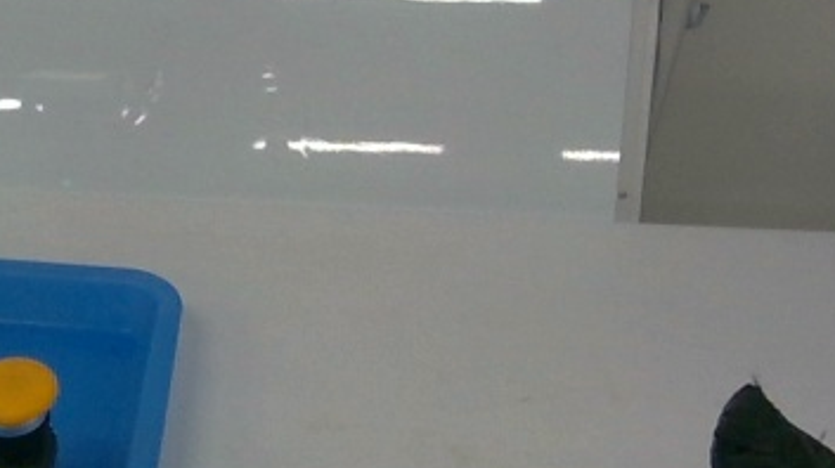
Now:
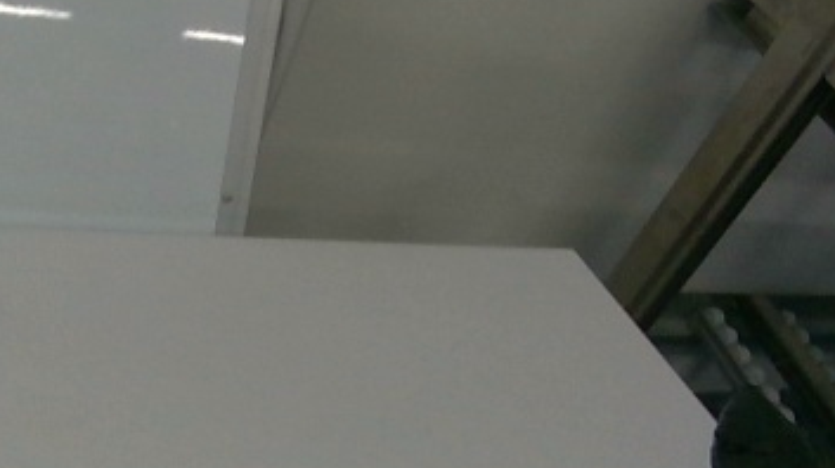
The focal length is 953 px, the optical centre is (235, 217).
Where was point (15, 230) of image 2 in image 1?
[459, 216]
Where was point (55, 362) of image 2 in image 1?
[498, 291]
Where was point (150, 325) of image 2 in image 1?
[567, 273]
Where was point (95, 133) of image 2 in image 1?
[514, 146]
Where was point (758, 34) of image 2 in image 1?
out of view
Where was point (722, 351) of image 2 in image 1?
out of view
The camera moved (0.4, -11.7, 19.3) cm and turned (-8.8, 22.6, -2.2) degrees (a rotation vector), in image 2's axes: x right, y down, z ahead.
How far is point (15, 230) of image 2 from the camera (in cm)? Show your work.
In image 1: (459, 216)
Lens distortion: small
Corrected for the turn = (459, 216) rotated by (8.8, -22.6, 2.2) degrees = (80, 69)
Shift in y = 69 − 230 = -161 px
Pixels from centre = 69 − 217 = -148 px
Depth = (focal length × move down − pixels from centre × move ahead) / shift = (953 × (-11.7) − (-148) × 19.3) / (-161) = (-11150.1 − (-2856.4)) / (-161) = -8293.7 / (-161) = 51.5 cm
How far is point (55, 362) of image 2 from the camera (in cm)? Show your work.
In image 1: (498, 291)
Lens distortion: small
Corrected for the turn = (498, 291) rotated by (8.8, -22.6, 2.2) degrees = (114, 145)
Shift in y = 145 − 362 = -217 px
Pixels from centre = 145 − 217 = -72 px
Depth = (focal length × move down − pixels from centre × move ahead) / shift = (953 × (-11.7) − (-72) × 19.3) / (-217) = (-11150.1 − (-1389.6)) / (-217) = -9760.5 / (-217) = 45.0 cm
